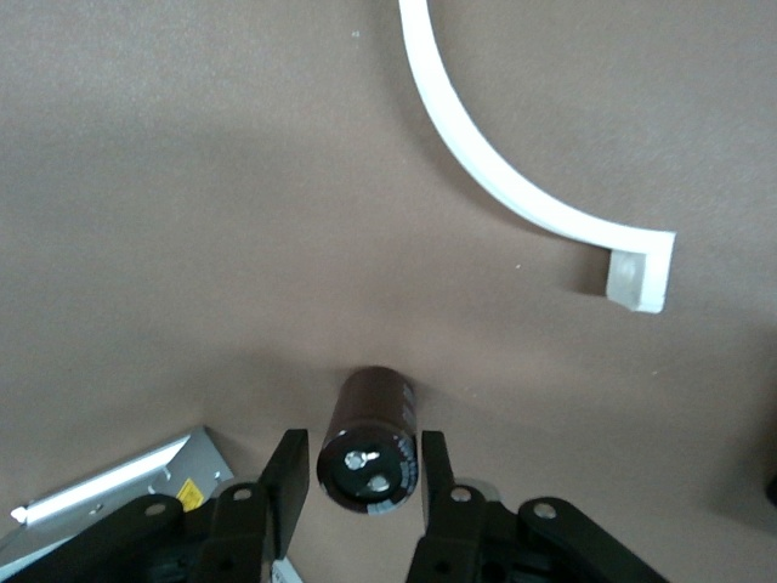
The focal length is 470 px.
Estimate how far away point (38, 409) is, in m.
0.187
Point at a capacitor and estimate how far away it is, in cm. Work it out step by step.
Location: (370, 441)
Opposite edges: (324, 440), (415, 440)
Size in pixels = 415 - 324 = 91 px
True size ≈ 2.7 cm
Depth = focal length * true size / size in pixels = 470 * 2.7 / 91 = 13.9 cm
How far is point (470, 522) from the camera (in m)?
0.104
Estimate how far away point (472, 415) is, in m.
0.180
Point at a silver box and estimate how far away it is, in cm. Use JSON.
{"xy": [115, 487], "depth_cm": 17.6}
